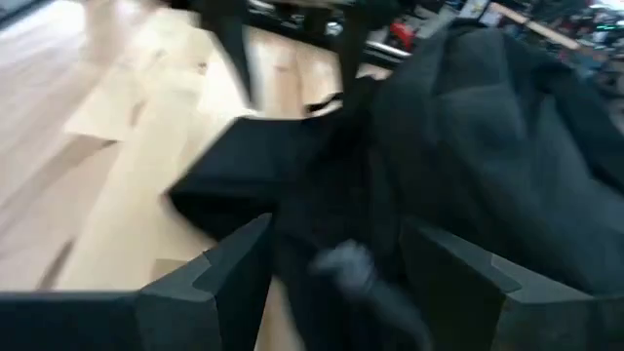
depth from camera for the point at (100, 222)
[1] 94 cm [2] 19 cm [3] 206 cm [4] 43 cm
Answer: 2
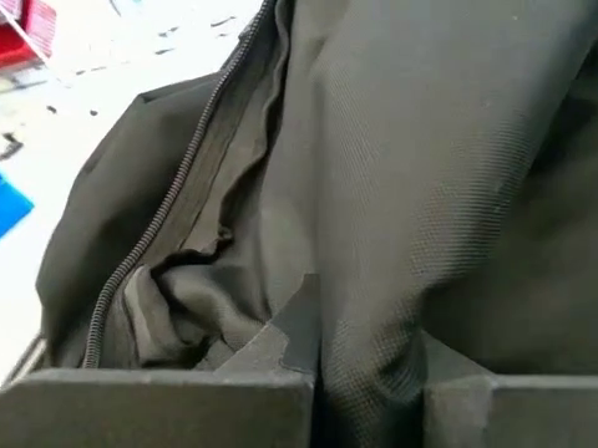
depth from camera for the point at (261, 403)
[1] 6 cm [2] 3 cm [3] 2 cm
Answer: 2
